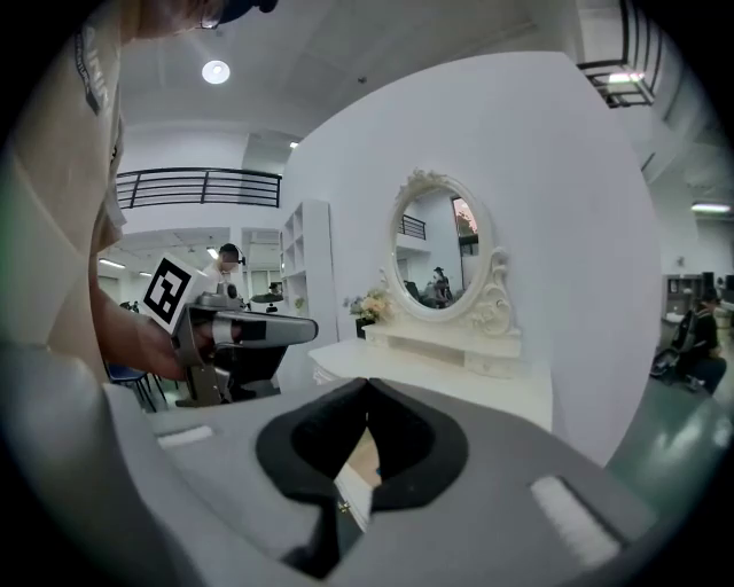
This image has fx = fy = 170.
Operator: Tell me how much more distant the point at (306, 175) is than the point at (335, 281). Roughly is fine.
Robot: 56 centimeters
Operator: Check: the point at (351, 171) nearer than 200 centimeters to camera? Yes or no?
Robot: yes
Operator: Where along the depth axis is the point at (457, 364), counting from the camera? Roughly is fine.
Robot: 63 centimeters
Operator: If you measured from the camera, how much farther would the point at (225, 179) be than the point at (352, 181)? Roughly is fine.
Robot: 153 centimeters
